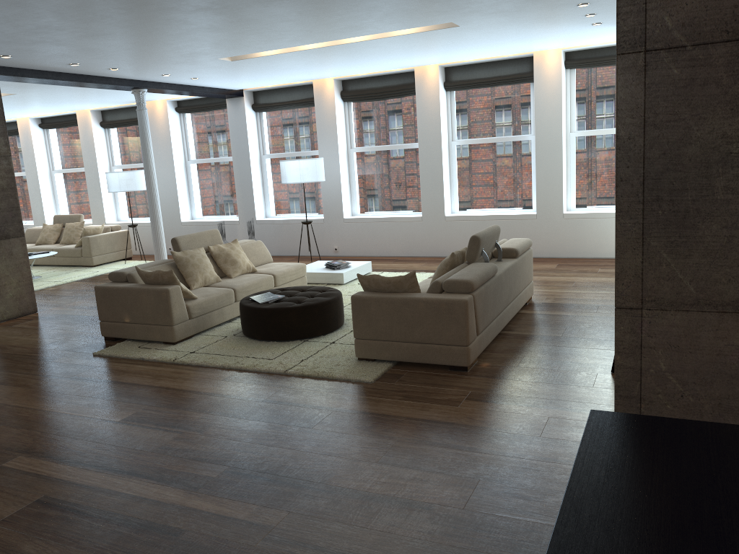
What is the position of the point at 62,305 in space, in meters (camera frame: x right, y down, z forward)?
(-4.15, 0.38, 8.64)

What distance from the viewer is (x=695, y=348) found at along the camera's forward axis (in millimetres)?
2560

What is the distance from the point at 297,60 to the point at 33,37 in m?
3.32

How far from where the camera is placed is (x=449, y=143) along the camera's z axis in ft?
34.0

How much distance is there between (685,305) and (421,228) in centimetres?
802

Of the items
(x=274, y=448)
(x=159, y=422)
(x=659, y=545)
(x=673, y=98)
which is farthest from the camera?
(x=159, y=422)

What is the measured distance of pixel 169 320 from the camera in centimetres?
621

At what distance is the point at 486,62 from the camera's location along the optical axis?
32.2 feet

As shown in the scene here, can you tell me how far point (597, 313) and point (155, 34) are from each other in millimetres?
5151

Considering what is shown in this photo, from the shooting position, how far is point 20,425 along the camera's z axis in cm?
453

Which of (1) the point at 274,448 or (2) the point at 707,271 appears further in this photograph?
(1) the point at 274,448

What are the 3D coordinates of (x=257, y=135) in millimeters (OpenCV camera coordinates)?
(-2077, -2611, 11844)

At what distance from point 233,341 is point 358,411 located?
89.3 inches

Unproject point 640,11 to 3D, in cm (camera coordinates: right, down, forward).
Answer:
(102, -100, 241)

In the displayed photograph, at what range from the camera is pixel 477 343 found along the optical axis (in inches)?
203

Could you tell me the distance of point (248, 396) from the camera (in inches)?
189

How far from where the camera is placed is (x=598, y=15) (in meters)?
6.74

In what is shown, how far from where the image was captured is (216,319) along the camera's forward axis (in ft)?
22.3

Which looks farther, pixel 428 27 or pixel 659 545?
pixel 428 27

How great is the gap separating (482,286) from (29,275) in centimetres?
602

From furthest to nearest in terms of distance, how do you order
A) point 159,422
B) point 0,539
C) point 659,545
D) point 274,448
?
1. point 159,422
2. point 274,448
3. point 0,539
4. point 659,545

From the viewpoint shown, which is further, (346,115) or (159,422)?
(346,115)

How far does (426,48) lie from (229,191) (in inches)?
221
